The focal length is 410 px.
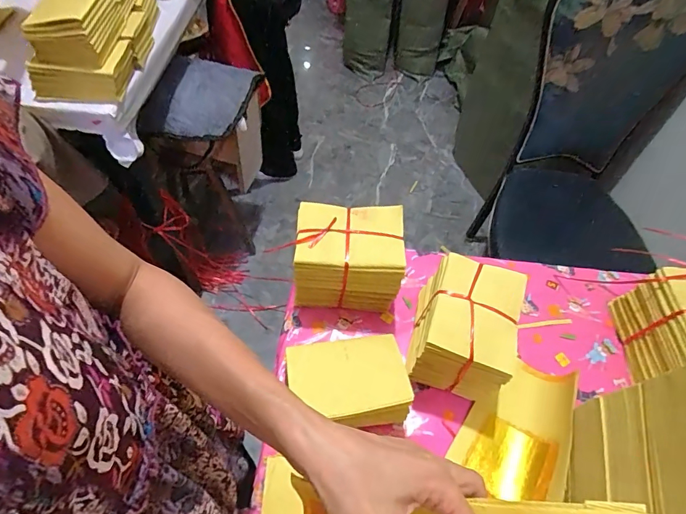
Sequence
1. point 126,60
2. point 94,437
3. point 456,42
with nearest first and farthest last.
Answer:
point 94,437 → point 126,60 → point 456,42

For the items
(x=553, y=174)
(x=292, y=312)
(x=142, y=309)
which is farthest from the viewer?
(x=553, y=174)

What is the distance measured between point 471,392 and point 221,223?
1.217 meters

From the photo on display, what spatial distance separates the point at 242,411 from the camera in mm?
288

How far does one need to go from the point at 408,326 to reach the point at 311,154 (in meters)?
1.459

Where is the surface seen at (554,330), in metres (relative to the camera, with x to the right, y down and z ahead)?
(0.359, 0.125, 0.698)

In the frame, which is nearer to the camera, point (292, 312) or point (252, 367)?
point (252, 367)

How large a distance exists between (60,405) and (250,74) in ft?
3.777

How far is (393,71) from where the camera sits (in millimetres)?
2377

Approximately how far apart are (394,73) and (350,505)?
2.462m

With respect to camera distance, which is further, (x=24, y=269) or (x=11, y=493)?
(x=24, y=269)

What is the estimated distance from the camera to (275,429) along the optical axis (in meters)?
0.264

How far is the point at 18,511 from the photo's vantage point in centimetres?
19.8

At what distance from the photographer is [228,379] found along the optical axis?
0.965ft

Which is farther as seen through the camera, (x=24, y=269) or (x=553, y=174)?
(x=553, y=174)

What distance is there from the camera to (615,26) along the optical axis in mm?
1009

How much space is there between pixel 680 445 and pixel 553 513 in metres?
0.199

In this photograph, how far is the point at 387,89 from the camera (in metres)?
2.196

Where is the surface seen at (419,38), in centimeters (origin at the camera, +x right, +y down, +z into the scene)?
(41.8, -119.5, 225.6)

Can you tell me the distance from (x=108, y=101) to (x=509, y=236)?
138.8 centimetres

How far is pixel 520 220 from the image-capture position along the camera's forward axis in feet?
5.098

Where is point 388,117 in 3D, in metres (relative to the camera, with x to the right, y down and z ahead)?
(0.233, -0.715, 2.115)

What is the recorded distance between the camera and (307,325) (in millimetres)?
686
